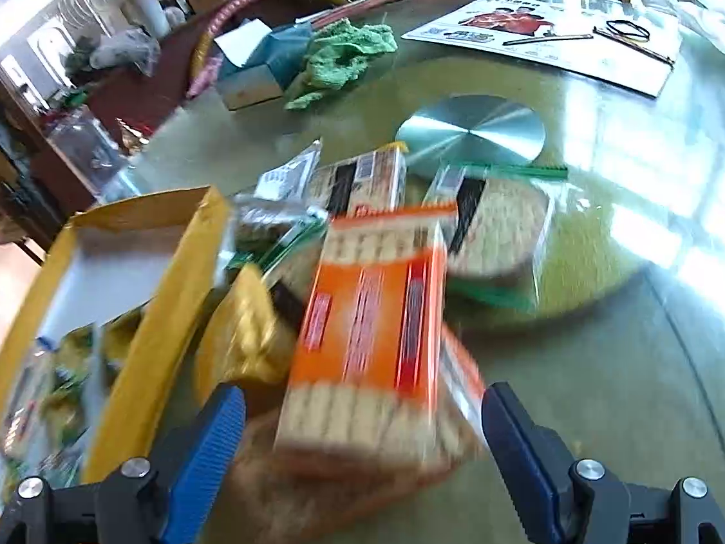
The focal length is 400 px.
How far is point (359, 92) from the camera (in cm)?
37.0
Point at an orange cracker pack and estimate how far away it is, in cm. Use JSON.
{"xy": [359, 405], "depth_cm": 13.3}
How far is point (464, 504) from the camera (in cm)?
16.7
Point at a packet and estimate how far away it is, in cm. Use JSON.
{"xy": [370, 181], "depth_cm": 23.7}
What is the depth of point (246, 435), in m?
0.159
